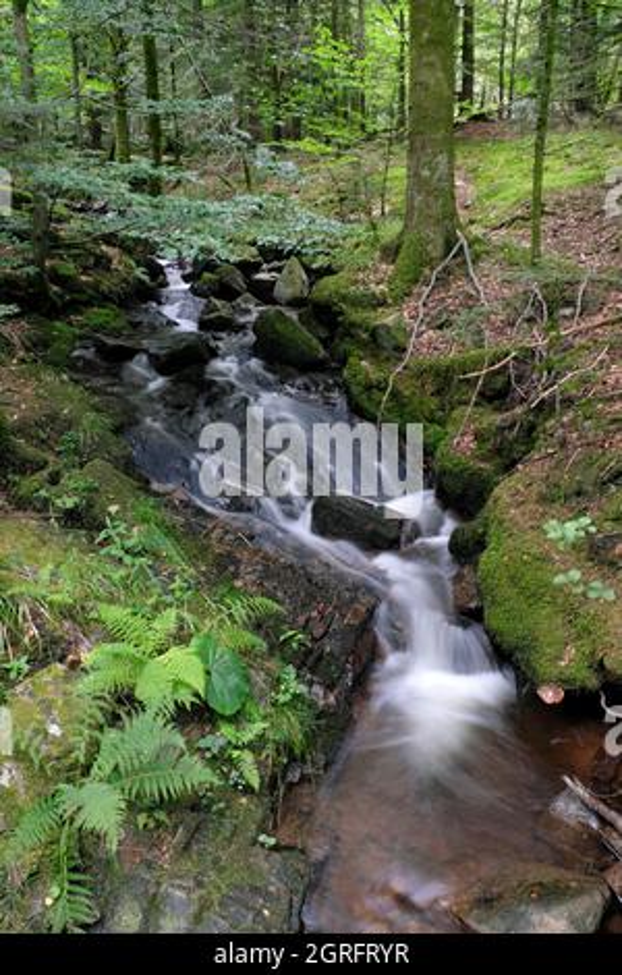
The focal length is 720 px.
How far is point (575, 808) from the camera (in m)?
4.281
